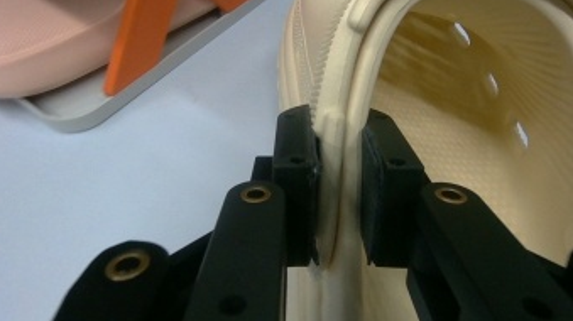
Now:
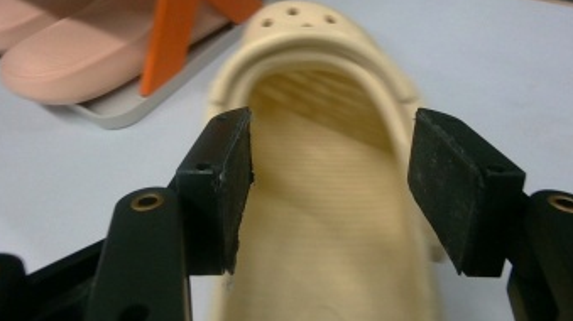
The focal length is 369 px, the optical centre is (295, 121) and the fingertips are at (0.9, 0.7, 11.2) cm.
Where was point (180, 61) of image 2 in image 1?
[156, 52]
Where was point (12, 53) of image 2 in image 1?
out of view
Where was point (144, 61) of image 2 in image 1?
[111, 50]
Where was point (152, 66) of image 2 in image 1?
[121, 58]
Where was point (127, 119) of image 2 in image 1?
[87, 121]
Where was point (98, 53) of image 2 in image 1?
[53, 37]
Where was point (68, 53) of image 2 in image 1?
[13, 33]
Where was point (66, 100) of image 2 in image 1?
[8, 93]
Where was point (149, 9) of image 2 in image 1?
out of view
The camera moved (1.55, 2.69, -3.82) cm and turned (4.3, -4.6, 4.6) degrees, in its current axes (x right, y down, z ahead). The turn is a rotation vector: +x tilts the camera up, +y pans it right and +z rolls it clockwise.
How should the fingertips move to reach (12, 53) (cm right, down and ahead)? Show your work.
Same point in image 1: out of view, so can't triangulate
Depth ~ 26.3 cm
Right of the camera ~ -20.4 cm
Down from the camera ~ -4.9 cm
Offset = (right, down, depth) - fingertips = (-20.4, -4.9, 26.3) - (0.9, 0.7, 11.2) = (-21.3, -5.6, 15.1) cm
Between the fingers? no
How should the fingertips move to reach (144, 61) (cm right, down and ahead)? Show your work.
Same point in image 1: (111, 50)
Lens distortion: small
Corrected for the turn = (111, 50) rotated by (-4.3, 4.6, -4.6) degrees = (144, 93)
Parallax in y = 93 - 61 = 32 px
Pixels from centre = 93 - 121 = -28 px
Depth = (focal length * move down - pixels from centre * move ahead) / parallax = (369 * 2.69 - (-28) * (-3.82)) / 32 = (992.61 - 106.96) / 32 = 885.65 / 32 = 27.7 cm
Right of the camera = (x - centre x) * depth / focal length = (144 - 295) * 27.7 / 369 = -11.3 cm
Down from the camera = (y - centre y) * depth / focal length = (61 - 121) * 27.7 / 369 = -4.5 cm
Offset = (right, down, depth) - fingertips = (-11.3, -4.5, 27.7) - (0.9, 0.7, 11.2) = (-12.2, -5.2, 16.5) cm
Between the fingers? no
